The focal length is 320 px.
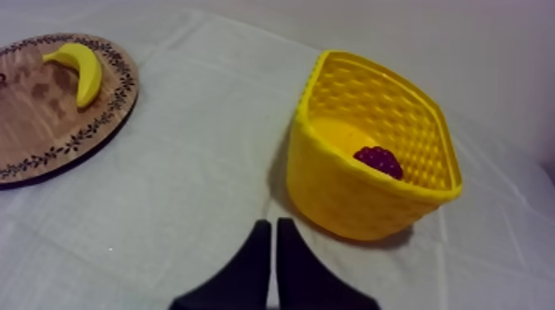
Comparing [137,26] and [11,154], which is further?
[137,26]

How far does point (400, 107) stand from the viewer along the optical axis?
418 mm

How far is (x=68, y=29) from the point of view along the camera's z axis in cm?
43.5

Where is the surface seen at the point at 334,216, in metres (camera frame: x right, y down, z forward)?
(0.045, 0.056, 0.294)

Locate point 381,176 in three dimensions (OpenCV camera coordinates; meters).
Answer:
(0.074, 0.016, 0.246)

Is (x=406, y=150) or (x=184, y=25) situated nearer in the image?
(x=406, y=150)

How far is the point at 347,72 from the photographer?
0.41 metres

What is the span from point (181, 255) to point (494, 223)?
451 millimetres

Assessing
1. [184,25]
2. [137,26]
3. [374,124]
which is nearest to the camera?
[374,124]

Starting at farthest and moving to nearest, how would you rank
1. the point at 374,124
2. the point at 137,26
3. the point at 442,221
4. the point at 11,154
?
the point at 137,26, the point at 374,124, the point at 442,221, the point at 11,154

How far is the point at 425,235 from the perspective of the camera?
0.36 meters

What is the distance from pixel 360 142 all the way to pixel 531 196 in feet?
1.41

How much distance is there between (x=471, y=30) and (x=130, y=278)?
0.69m

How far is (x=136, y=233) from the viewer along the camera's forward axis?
25.8 cm

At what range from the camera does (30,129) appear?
0.28m

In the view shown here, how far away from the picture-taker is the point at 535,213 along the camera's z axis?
487 millimetres

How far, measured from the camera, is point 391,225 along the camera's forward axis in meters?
0.29

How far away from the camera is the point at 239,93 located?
442mm

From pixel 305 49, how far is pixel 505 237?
494 mm

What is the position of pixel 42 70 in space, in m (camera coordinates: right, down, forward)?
(-0.345, -0.122, 0.346)

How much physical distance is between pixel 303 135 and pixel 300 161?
1.16 inches

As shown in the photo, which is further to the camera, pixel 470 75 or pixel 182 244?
pixel 470 75

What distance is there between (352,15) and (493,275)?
512mm
